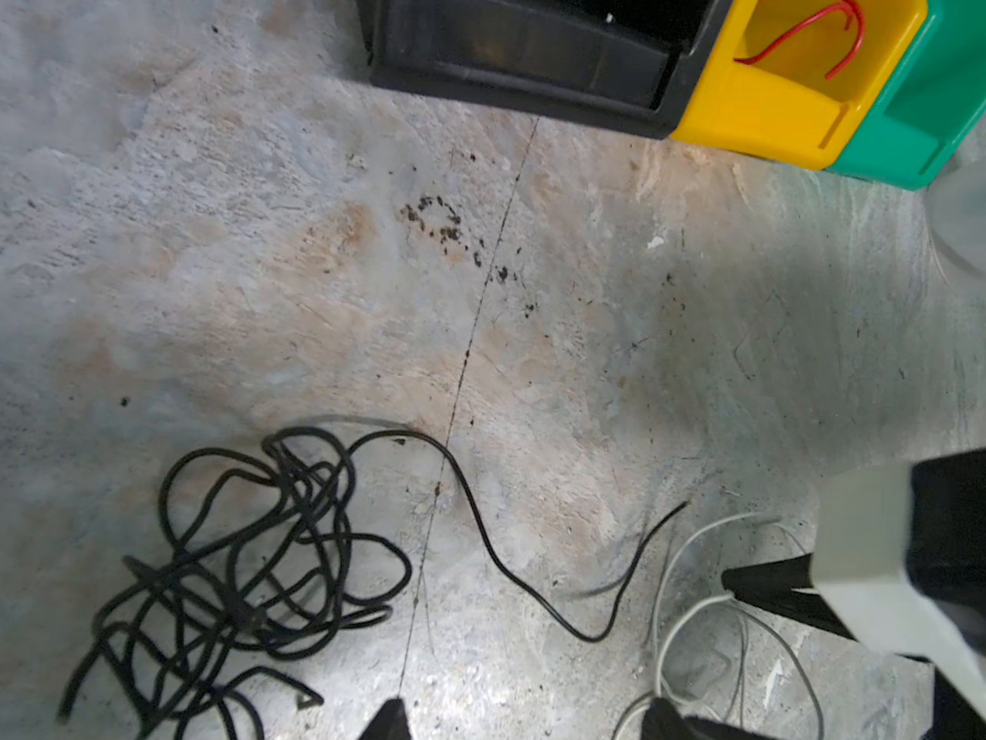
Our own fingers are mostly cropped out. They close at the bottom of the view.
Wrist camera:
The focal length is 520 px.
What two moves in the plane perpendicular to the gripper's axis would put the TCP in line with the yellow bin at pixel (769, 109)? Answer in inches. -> 4.3 inches right / 3.9 inches up.
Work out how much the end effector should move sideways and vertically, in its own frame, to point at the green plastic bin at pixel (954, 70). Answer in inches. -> 10.2 inches right / 4.9 inches up.
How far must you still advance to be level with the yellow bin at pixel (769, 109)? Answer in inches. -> 7.6 inches.
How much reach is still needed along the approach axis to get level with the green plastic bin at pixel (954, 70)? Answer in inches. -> 11.7 inches.
